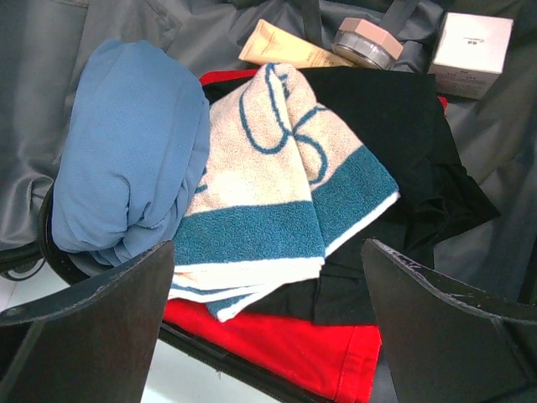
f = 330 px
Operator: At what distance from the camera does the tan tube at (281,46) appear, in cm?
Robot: 35.9 cm
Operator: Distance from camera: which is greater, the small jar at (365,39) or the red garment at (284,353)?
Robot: the small jar
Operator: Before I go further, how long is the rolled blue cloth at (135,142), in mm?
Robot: 200 mm
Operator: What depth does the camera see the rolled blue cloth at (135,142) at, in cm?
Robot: 24.1 cm
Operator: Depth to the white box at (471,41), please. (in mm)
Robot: 299 mm
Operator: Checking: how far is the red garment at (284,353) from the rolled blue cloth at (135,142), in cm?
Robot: 19.7 cm
